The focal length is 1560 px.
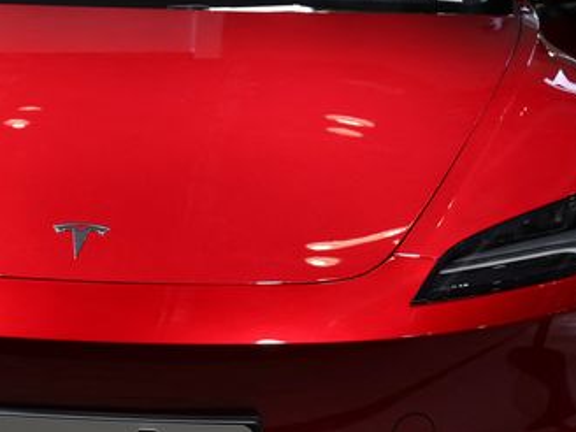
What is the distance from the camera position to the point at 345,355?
1542mm

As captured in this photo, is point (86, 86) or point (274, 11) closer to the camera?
point (86, 86)

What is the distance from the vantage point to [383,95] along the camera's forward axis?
6.39 ft

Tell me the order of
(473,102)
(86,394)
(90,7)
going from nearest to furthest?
1. (86,394)
2. (473,102)
3. (90,7)

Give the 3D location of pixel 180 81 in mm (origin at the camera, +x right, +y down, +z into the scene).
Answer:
(-136, -169, 1956)

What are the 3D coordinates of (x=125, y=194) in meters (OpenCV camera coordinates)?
(-0.18, -0.02, 1.71)

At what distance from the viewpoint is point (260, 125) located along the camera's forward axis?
1.86 meters

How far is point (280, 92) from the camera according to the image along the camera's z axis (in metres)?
1.95

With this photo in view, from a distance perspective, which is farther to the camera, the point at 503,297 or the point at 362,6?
the point at 362,6

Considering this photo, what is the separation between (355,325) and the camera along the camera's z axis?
5.11ft

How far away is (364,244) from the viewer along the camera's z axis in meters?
1.65

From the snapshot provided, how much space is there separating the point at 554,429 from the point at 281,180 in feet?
1.32

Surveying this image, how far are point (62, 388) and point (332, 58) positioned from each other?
2.43 feet

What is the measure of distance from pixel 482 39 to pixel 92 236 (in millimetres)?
791

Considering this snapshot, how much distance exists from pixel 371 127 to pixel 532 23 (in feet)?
1.96

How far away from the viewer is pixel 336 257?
1.63 m

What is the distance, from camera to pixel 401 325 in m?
1.57

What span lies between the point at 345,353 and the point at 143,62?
2.07 feet

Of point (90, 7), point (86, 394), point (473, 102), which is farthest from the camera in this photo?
point (90, 7)

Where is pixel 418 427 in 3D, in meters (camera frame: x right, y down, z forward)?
(0.13, 0.21, 1.57)

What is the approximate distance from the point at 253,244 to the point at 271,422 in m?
0.20

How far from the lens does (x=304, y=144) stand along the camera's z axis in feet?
5.97
